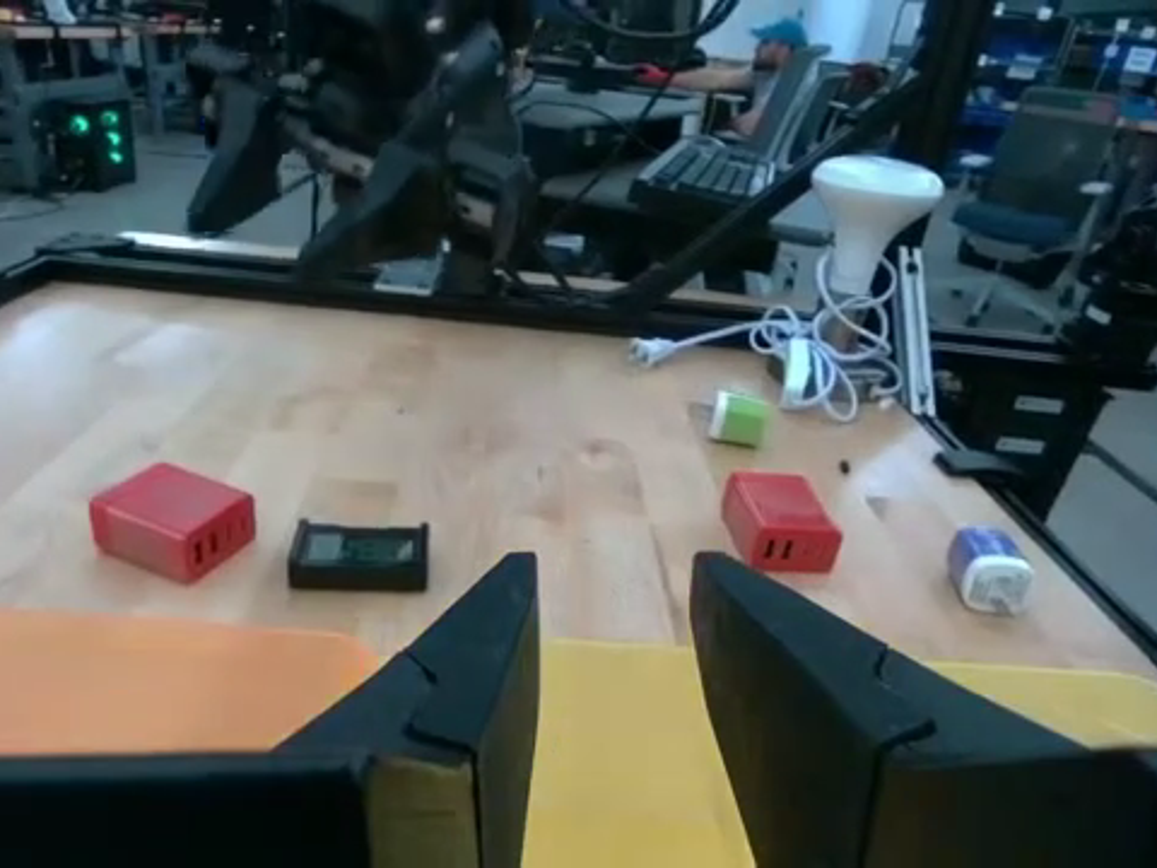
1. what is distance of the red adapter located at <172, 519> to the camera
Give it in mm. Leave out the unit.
343
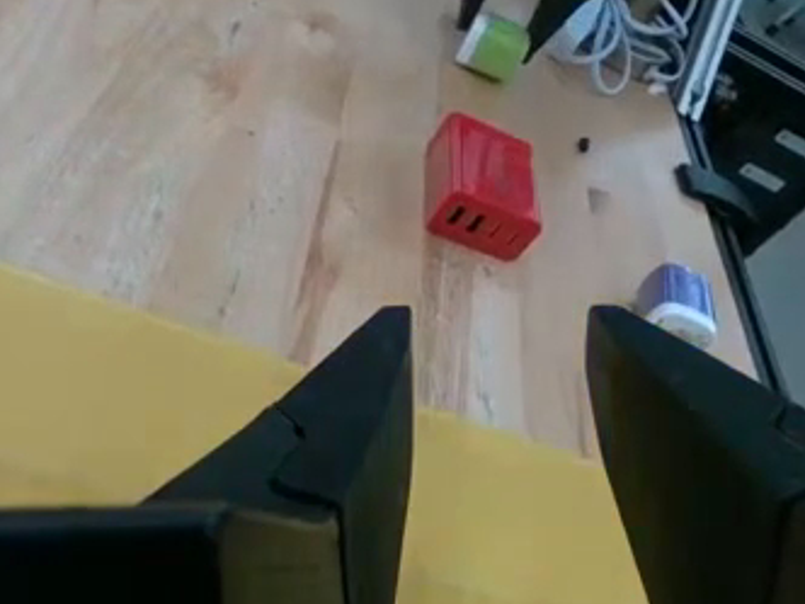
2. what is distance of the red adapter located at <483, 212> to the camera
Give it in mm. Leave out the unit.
331
